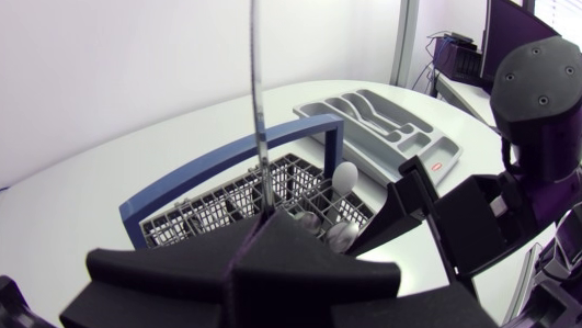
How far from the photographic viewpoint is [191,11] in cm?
53.8

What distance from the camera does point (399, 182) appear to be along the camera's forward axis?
180 mm

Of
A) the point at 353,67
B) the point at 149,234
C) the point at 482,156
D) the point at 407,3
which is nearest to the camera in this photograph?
the point at 149,234

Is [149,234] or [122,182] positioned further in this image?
[122,182]

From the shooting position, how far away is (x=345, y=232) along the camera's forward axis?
0.22m

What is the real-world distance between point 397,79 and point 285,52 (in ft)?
1.58

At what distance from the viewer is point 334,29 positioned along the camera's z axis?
0.88 meters

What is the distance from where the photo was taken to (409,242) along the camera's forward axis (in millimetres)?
357

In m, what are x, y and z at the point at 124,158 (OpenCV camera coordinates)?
(-0.401, -0.009, 0.504)

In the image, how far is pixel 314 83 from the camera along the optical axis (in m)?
0.89

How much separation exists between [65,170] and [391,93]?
1085mm

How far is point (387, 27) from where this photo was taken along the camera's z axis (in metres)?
1.07

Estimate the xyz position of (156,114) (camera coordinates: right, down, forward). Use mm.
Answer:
(-391, -141, 637)

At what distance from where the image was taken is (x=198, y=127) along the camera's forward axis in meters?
0.62

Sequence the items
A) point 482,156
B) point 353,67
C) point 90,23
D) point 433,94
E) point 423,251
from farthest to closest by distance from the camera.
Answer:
point 433,94 → point 353,67 → point 482,156 → point 90,23 → point 423,251

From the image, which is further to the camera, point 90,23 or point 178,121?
point 178,121

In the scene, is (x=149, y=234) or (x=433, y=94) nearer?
(x=149, y=234)

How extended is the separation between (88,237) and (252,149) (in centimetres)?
39.1

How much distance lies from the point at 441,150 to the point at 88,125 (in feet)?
3.09

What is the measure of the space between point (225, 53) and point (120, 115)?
0.36 metres

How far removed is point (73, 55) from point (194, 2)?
0.35 meters

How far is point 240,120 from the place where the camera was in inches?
25.76

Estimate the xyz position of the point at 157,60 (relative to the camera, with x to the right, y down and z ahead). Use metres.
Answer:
(-0.357, -0.276, 0.557)
